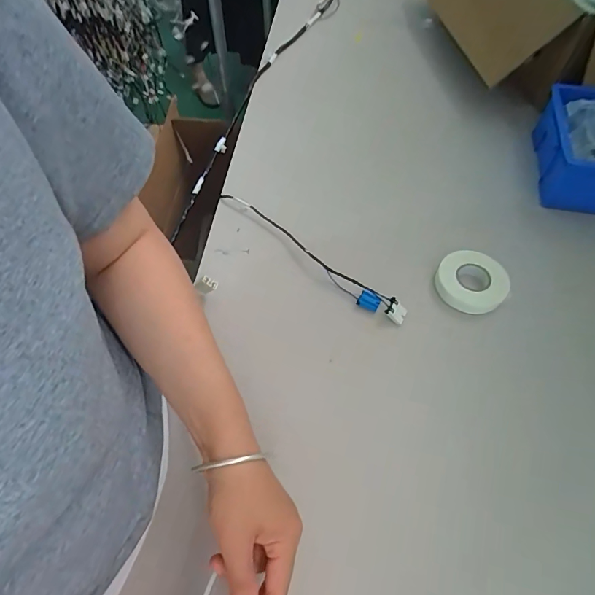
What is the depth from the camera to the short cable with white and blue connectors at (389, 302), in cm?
55.6
